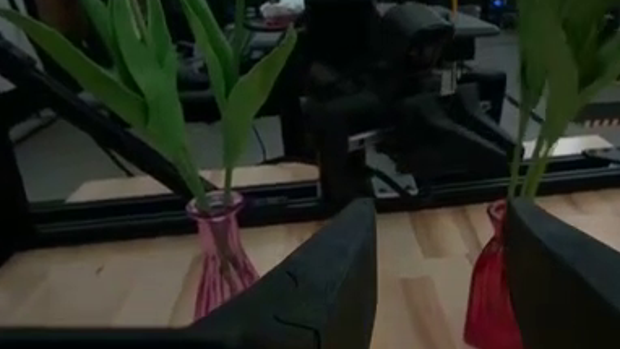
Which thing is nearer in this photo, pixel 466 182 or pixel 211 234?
pixel 211 234

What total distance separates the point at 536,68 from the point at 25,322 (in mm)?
468

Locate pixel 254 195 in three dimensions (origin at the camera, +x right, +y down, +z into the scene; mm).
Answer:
(-64, 24, 651)

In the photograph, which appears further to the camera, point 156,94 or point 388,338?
point 388,338

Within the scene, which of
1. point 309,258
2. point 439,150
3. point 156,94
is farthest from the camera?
point 439,150

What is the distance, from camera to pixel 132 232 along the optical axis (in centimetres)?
61.7

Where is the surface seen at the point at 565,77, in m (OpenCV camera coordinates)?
(0.134, -0.051, 0.257)

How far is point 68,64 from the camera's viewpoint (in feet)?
0.868

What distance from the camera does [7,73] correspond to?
552 mm

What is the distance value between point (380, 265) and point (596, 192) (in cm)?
28.9

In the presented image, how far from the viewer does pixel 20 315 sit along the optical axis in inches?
20.24

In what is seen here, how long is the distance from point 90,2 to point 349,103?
195mm

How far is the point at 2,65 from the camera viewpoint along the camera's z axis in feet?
1.800

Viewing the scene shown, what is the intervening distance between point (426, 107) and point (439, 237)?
0.208 meters

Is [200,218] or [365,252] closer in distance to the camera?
[365,252]

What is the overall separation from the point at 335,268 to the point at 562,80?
235 mm

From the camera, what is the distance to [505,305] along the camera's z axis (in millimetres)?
365

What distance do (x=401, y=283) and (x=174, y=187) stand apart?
266mm

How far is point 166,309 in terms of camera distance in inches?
19.46

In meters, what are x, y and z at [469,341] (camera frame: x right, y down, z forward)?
(0.122, 0.127, 0.397)

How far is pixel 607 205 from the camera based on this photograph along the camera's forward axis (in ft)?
1.840

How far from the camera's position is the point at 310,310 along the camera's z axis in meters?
0.064

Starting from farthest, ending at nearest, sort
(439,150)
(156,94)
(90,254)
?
(90,254), (439,150), (156,94)
